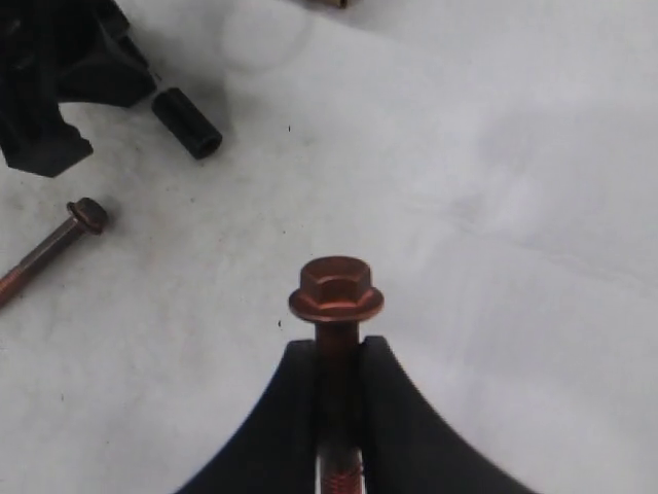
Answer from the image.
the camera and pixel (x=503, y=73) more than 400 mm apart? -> no
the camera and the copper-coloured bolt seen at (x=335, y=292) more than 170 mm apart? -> no
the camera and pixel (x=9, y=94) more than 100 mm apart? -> yes
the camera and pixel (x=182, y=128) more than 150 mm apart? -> yes
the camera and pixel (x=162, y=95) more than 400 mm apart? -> no
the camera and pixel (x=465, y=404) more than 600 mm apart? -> no
